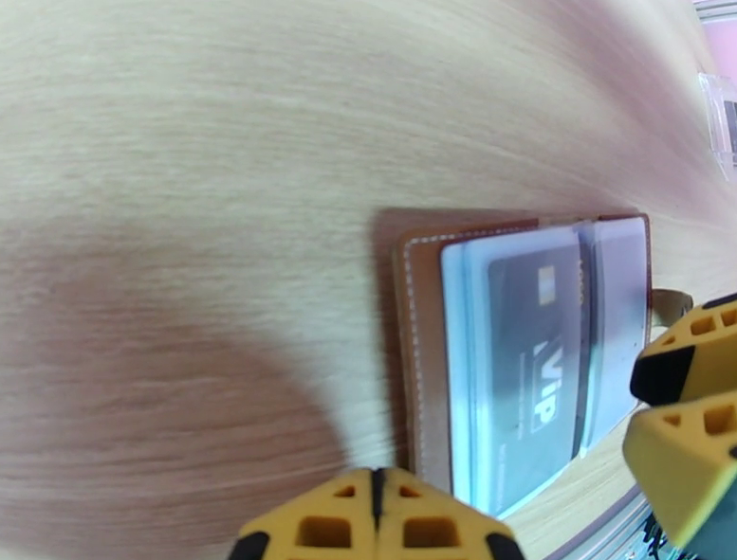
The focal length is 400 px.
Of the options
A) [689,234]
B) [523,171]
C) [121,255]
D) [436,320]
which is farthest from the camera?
[689,234]

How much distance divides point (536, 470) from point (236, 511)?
0.325 ft

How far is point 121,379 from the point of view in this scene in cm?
7.2

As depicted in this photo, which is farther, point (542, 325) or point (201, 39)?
point (542, 325)

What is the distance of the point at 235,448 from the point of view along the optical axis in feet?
0.279

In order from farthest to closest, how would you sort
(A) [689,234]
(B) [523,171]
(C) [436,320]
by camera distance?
(A) [689,234] > (B) [523,171] > (C) [436,320]

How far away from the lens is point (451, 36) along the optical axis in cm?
10.6

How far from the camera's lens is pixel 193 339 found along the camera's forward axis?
80mm

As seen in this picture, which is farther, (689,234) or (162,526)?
(689,234)

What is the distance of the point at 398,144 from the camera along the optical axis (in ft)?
0.329

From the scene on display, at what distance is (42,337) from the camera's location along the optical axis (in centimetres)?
6.3

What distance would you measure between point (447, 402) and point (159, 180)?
8.7 cm

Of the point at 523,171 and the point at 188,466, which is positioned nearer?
the point at 188,466

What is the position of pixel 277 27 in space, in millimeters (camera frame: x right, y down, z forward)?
(-23, -63, 82)

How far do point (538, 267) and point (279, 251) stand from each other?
0.072m

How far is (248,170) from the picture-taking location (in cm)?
8.3

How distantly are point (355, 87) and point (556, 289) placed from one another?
83 millimetres

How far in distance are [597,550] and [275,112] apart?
1.059 ft

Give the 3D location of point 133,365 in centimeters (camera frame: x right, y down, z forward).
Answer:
(-5.1, 1.8, 7.4)

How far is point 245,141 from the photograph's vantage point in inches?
3.24

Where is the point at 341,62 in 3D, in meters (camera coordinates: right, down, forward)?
(-0.007, -0.056, 0.091)

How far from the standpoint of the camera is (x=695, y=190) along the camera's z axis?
0.750ft

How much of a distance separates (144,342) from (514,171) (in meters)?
0.116
